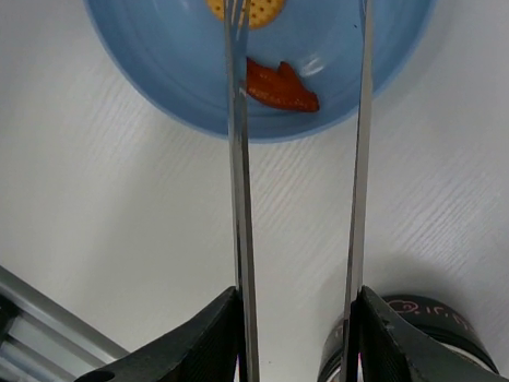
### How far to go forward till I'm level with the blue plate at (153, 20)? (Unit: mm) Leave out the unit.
184

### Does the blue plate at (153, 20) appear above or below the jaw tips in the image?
above

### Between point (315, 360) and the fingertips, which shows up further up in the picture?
the fingertips

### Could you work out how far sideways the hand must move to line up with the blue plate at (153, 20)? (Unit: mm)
left 89

